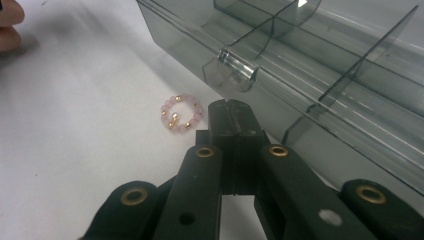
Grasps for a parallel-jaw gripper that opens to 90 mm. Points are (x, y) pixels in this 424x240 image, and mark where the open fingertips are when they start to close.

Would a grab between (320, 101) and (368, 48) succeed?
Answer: Yes

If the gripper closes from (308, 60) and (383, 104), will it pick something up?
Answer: Yes

